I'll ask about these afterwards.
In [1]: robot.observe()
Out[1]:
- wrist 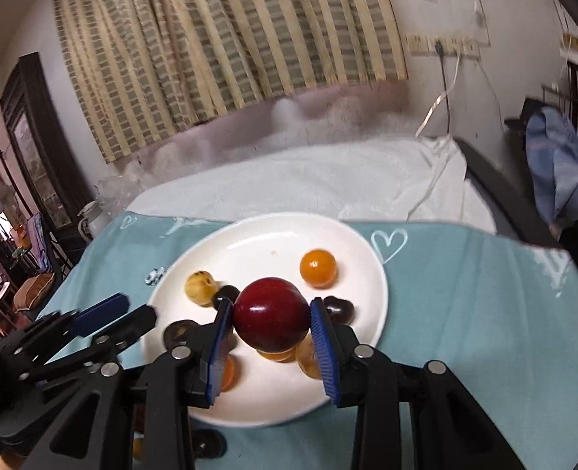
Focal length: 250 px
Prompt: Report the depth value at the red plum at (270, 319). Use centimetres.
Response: 10.7 cm

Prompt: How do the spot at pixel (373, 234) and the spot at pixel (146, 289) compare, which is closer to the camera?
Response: the spot at pixel (373, 234)

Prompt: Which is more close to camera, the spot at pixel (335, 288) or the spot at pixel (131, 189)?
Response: the spot at pixel (335, 288)

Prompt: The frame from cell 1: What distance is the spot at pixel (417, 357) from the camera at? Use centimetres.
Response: 15.6 cm

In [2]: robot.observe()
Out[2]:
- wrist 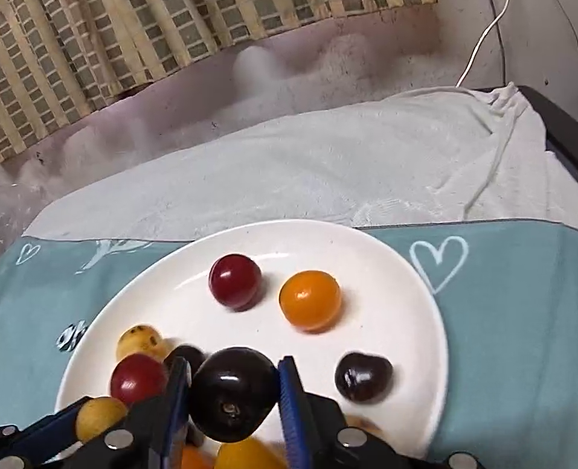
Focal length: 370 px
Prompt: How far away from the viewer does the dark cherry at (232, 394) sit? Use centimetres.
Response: 10.5 cm

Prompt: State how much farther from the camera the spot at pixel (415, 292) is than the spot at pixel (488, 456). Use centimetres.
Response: 7.5 cm

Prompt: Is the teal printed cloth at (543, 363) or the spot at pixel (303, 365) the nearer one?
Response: the teal printed cloth at (543, 363)

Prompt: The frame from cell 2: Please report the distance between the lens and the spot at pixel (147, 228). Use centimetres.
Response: 42.8 cm

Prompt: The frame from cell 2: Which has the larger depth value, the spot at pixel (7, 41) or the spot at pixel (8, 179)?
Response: the spot at pixel (8, 179)

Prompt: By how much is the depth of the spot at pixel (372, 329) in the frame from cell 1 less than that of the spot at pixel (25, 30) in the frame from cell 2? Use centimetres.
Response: 54.0 cm

